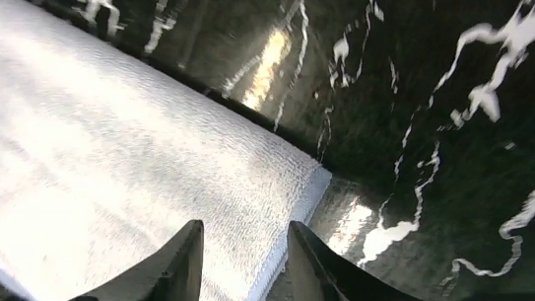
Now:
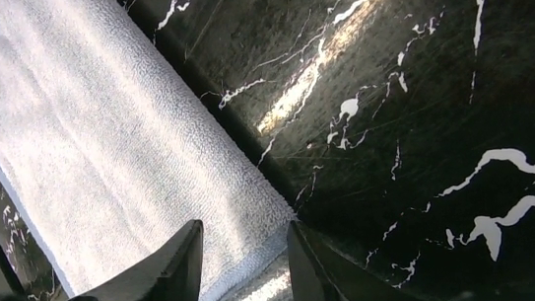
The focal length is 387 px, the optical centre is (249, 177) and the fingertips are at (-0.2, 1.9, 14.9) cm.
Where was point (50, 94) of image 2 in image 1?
[43, 154]
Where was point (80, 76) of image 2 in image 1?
[76, 122]
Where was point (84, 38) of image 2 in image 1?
[75, 84]
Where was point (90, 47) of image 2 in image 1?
[82, 92]
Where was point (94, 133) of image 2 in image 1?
[102, 171]
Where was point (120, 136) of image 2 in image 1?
[132, 161]
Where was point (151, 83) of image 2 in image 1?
[158, 93]
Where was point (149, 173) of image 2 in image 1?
[171, 183]
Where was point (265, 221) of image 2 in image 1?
[297, 172]
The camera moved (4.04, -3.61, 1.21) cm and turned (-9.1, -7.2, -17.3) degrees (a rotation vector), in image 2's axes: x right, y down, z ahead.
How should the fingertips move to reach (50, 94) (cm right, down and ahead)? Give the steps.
In image 1: (43, 154)
Lens distortion: small
Without the rotation = (43, 154) rotated by (9.1, 7.2, 17.3) degrees = (120, 43)
Disparity in x = 120 - 50 = 70 px
Pixels from centre = 120 - 249 = -129 px
Depth = (focal length * move right - pixels from centre * move ahead) / disparity = (387 * 4.04 - (-129) * 1.21) / 70 = (1563.48 - (-156.09)) / 70 = 1719.57 / 70 = 24.6 cm
Right of the camera ~ -12.8 cm
Down from the camera ~ -5.4 cm
From the fingertips = (right, down, depth) - fingertips = (-12.8, -5.4, 24.6) - (-0.2, 1.9, 14.9) = (-12.6, -7.3, 9.7) cm
Would closing now pinch that exact spot? no
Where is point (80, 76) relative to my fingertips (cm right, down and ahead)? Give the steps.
In image 1: (76, 122)
Lens distortion: small
Without the rotation = (76, 122) rotated by (9.1, 7.2, 17.3) degrees = (158, 19)
Disparity in x = 158 - 80 = 78 px
Pixels from centre = 158 - 249 = -91 px
Depth = (focal length * move right - pixels from centre * move ahead) / disparity = (387 * 4.04 - (-91) * 1.21) / 78 = (1563.48 - (-110.11)) / 78 = 1673.59 / 78 = 21.5 cm
Right of the camera = (x - centre x) * depth / focal length = (80 - 249) * 21.5 / 387 = -9.4 cm
Down from the camera = (y - centre y) * depth / focal length = (76 - 177) * 21.5 / 387 = -5.6 cm
From the fingertips = (right, down, depth) - fingertips = (-9.4, -5.6, 21.5) - (-0.2, 1.9, 14.9) = (-9.2, -7.5, 6.6) cm
Would closing now pinch that exact spot? no
